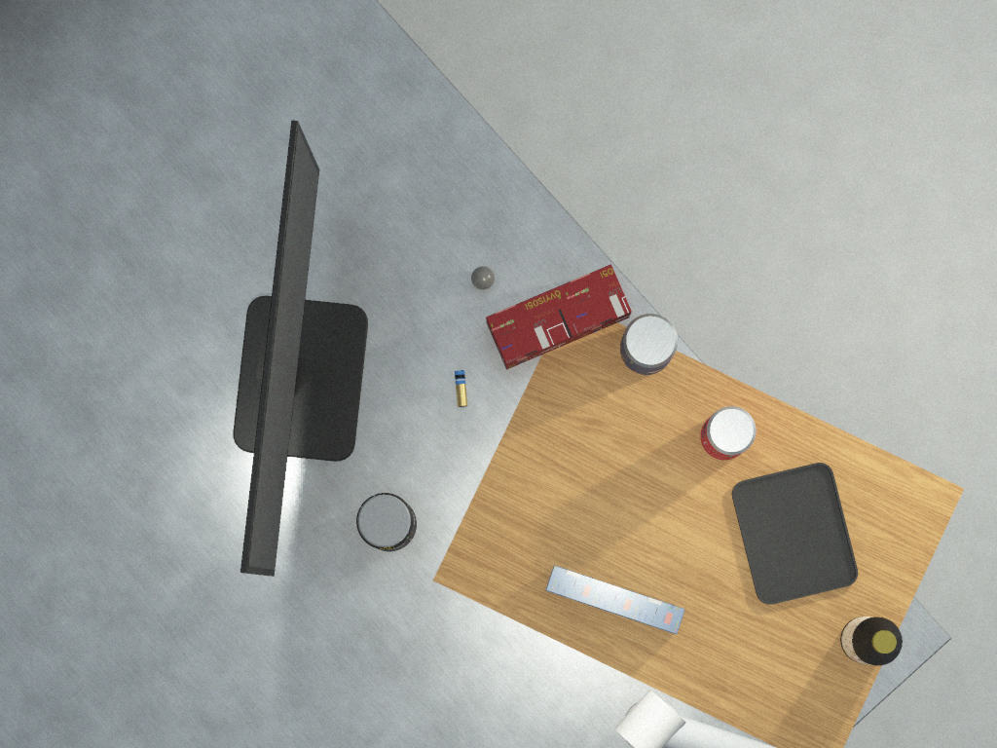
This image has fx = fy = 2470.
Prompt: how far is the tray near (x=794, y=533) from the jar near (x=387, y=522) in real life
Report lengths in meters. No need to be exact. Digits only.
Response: 0.6

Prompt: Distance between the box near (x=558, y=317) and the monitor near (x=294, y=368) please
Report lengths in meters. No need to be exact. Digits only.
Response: 0.4

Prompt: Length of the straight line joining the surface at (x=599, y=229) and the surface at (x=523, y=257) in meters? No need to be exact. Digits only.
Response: 0.8

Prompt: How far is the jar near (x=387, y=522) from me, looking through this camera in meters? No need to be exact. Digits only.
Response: 3.3

